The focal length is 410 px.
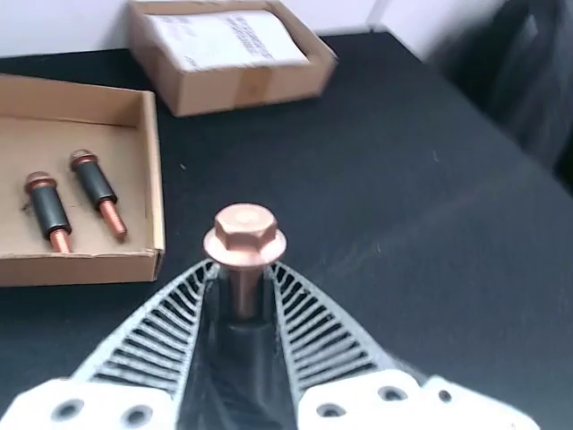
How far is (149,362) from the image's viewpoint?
8.7 centimetres

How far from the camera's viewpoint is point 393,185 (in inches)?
15.28

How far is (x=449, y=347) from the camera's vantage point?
31.1 centimetres

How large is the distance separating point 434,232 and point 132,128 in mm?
282

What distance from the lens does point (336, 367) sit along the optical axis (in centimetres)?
8.8

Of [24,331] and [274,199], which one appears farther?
[274,199]

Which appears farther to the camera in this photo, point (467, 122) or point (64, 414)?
point (467, 122)

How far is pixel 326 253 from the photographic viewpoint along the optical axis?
32.2 cm

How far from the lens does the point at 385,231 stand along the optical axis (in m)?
0.35

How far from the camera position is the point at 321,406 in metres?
0.07

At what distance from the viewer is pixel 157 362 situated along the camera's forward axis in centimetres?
8.7

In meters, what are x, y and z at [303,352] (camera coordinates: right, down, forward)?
(0.006, 0.032, 0.093)

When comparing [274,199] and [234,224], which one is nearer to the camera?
[234,224]

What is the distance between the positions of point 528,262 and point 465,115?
20.1 cm

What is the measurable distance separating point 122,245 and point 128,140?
100mm

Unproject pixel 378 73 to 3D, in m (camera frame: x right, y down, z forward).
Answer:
(0.121, -0.164, 0.488)

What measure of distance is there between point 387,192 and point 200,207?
175 mm

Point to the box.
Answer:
(148, 161)
